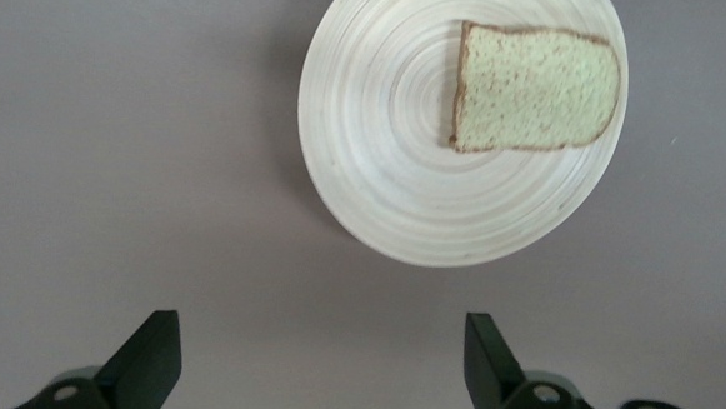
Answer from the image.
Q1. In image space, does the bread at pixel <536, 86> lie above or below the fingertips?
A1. In the picture, the bread at pixel <536, 86> is above the fingertips.

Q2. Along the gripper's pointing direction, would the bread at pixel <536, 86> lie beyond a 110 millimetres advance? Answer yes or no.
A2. yes

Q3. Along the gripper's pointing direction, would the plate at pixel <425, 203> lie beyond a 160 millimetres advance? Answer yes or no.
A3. yes

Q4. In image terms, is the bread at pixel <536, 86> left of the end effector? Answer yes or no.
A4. no

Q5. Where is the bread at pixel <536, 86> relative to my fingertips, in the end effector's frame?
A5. Shift 173 millimetres to the right, 102 millimetres up and 276 millimetres forward.

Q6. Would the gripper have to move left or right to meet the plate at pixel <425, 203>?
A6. Hmm, right.

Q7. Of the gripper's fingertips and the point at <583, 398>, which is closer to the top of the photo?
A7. The gripper's fingertips are closer to the top edge than the point at <583, 398>.

